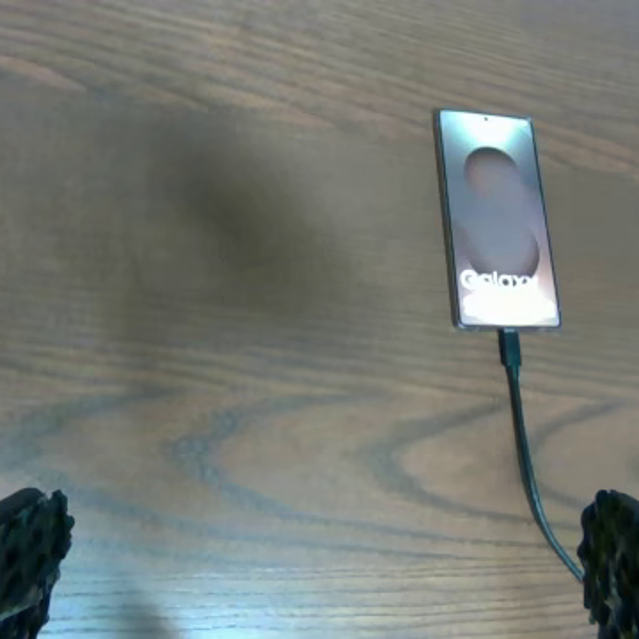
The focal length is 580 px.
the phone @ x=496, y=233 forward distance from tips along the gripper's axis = 32 cm
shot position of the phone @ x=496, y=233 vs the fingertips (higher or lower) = Higher
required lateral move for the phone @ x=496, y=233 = Right
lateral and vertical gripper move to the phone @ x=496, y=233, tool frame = Right by 12 cm and down by 5 cm
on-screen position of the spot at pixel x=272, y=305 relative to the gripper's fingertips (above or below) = Above
